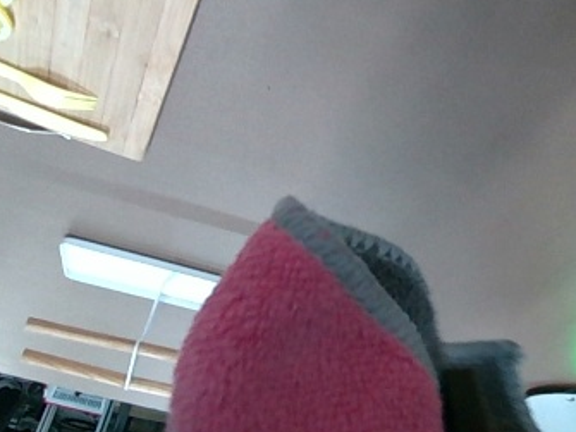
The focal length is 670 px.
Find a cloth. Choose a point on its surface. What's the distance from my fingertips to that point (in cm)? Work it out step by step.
Where the fingertips would meet: pixel (345, 398), depth: about 16.4 cm
Cloth: pixel (306, 420), depth: about 11.2 cm
Forward = object depth - fingertip depth = 11.2 - 16.4 = -5.2 cm
Right of the fingertips: about -0.3 cm
Down from the fingertips: about -1.5 cm
Distance = sqrt(forward^2 + right^2 + down^2) = sqrt((-5.2)^2 + (-0.3)^2 + (-1.5)^2) = 5.4 cm
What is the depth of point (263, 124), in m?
0.545
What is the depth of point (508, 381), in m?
0.142
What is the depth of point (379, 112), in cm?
51.5
